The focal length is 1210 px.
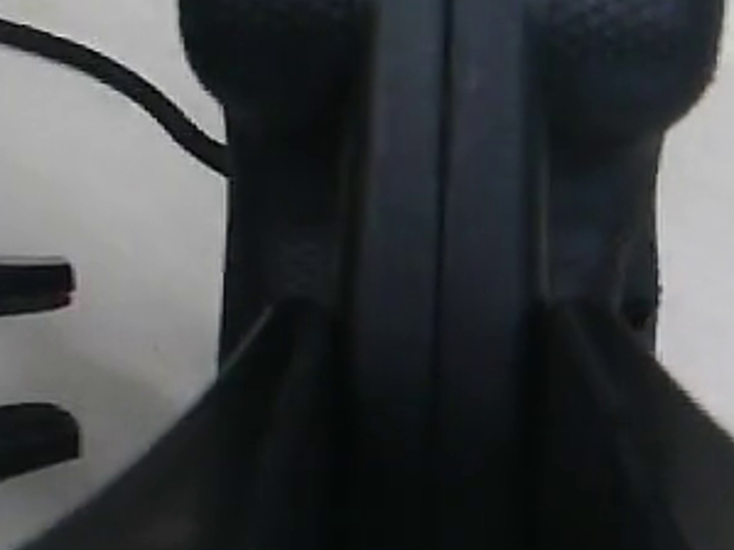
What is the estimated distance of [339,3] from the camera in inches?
4.01

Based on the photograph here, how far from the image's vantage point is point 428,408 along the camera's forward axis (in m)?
0.10

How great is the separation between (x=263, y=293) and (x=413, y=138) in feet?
0.09

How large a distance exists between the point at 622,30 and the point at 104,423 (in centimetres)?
26.5

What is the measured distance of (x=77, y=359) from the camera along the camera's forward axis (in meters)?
0.34

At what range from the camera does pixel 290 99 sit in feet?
0.35

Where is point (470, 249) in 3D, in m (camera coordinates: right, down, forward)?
(0.009, -0.002, 0.102)

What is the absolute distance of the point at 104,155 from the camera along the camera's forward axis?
345 mm

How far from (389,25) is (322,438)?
3.5 cm

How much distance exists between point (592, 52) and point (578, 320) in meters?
0.03

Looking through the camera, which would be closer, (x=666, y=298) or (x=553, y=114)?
(x=553, y=114)

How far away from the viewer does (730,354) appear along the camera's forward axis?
33.2cm

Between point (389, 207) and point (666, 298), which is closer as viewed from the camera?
point (389, 207)

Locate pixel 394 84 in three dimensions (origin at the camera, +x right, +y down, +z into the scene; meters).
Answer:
(0.002, -0.016, 0.101)

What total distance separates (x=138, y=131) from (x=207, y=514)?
0.907 ft

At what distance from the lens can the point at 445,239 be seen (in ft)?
0.34

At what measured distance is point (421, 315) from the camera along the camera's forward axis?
0.336ft

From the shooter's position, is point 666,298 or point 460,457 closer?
point 460,457

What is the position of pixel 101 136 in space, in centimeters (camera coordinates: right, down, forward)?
(-7.5, -3.9, 34.5)

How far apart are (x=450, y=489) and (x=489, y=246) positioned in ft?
0.07

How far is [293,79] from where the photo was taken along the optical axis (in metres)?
0.11
